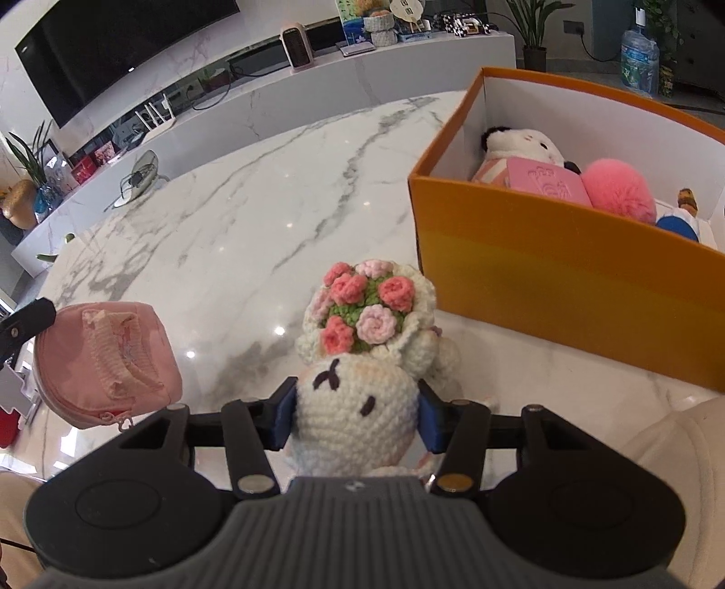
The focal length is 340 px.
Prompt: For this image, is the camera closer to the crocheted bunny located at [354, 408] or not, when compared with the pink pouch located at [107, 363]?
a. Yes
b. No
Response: a

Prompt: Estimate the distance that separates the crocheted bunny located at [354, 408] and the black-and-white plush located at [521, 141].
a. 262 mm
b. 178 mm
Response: a

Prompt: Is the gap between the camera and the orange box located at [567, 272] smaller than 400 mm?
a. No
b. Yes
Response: b

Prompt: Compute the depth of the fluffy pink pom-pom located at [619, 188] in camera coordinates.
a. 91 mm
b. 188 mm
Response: b

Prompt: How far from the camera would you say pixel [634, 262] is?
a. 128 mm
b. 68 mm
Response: a

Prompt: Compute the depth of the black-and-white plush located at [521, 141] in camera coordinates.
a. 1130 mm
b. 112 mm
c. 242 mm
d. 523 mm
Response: c

